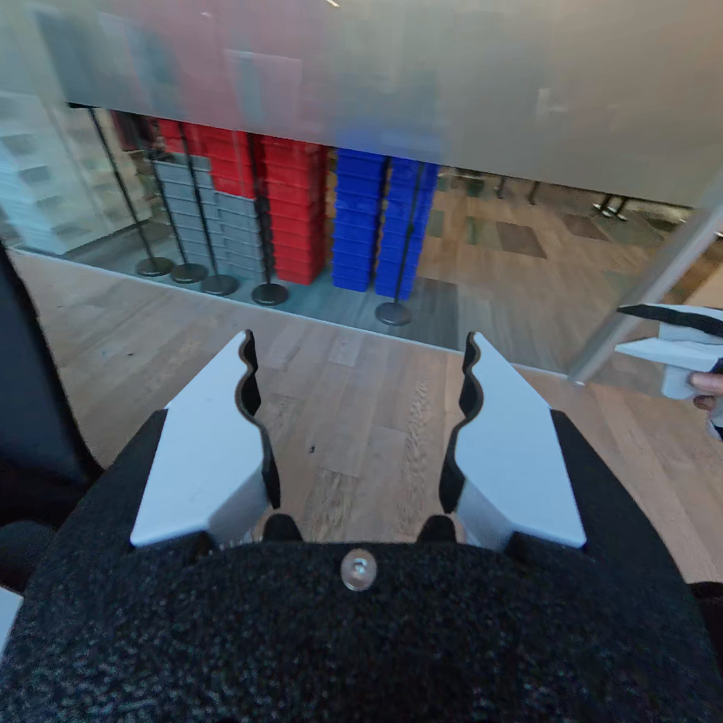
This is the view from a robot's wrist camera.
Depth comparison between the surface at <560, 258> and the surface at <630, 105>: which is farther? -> the surface at <560, 258>
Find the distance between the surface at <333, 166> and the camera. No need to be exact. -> 79 inches
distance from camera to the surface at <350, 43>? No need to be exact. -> 42 inches
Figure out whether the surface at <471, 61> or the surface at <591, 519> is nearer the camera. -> the surface at <591, 519>
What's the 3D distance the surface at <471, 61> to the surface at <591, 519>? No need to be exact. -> 58 inches
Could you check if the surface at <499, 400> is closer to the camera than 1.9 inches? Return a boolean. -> false
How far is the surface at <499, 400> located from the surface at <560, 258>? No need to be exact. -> 149 inches
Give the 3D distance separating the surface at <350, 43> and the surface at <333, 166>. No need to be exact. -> 38 inches
